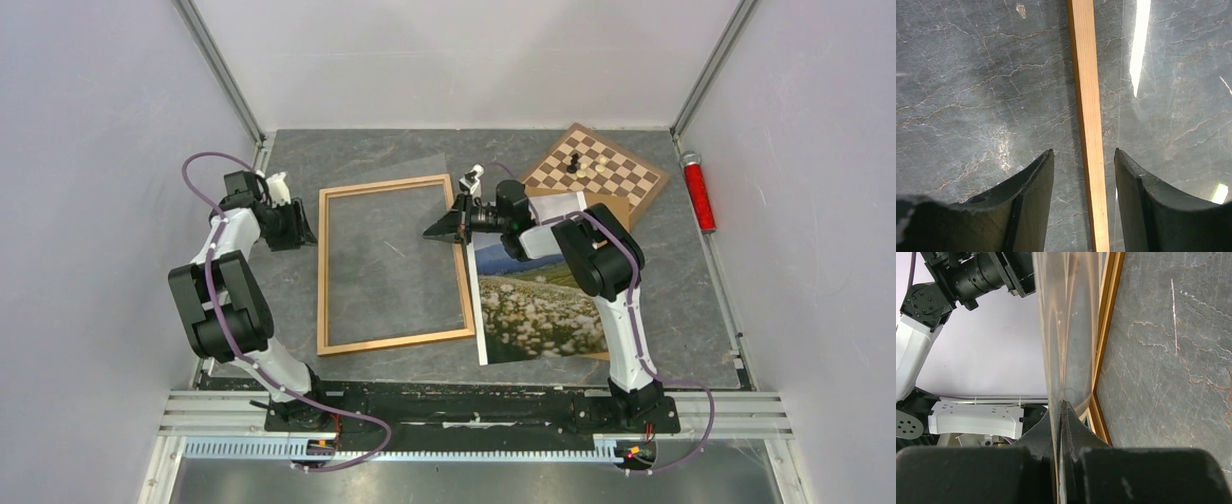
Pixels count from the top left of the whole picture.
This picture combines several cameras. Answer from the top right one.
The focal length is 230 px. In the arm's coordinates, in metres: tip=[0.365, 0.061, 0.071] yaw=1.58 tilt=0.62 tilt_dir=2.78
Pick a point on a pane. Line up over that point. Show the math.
Pane: pixel (1202, 104)
Spot straight below the gripper: (1067, 127)
Offset right in the picture ≈ 0.145 m
Offset up in the picture ≈ 0.013 m
Picture right, in the arm's axes = (cos(yaw), sin(yaw)) = (cos(1.58), sin(1.58)) = (-0.009, 1.000)
Picture up, in the arm's axes = (-sin(yaw), cos(yaw)) = (-1.000, -0.009)
Move = offset right · picture right + offset up · picture up = 0.145 · (-0.009, 1.000) + 0.013 · (-1.000, -0.009) = (-0.014, 0.145) m
Goal = tip + move = (0.365, 0.061) + (-0.014, 0.145) = (0.351, 0.206) m
Length of the move = √((-0.014)² + 0.145²) = 0.146 m
Lined up before the move (within 0.02 m)? 0.146 ≥ 0.02, so no
